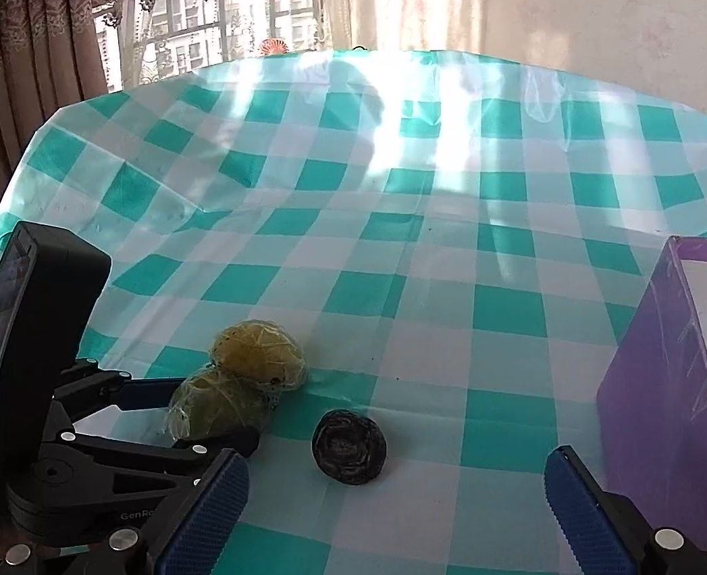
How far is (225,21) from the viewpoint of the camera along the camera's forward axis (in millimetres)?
1205

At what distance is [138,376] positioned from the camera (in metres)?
0.278

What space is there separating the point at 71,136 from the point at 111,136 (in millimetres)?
54

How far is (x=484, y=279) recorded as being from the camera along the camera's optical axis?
340 millimetres

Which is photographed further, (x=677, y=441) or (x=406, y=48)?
(x=406, y=48)

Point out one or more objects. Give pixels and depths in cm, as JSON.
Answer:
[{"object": "green fruit", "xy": [217, 406], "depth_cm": 21.2}, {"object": "dark fruit", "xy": [350, 446], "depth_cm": 19.7}, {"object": "purple box", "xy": [666, 382], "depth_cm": 13.1}]

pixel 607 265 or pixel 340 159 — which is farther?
pixel 340 159

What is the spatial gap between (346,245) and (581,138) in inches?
13.66

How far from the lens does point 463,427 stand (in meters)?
0.223

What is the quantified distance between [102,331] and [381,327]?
24.9cm

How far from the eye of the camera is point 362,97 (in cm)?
54.4

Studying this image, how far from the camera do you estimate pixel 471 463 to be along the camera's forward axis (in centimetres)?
20.4

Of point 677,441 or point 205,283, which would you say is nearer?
point 677,441

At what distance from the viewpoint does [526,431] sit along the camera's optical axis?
0.216 metres

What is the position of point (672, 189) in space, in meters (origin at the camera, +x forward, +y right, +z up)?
(0.386, 0.378, 0.135)

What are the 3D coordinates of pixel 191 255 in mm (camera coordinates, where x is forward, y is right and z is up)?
(411, -169, 36)

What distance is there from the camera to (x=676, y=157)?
398 millimetres

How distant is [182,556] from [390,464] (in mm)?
157
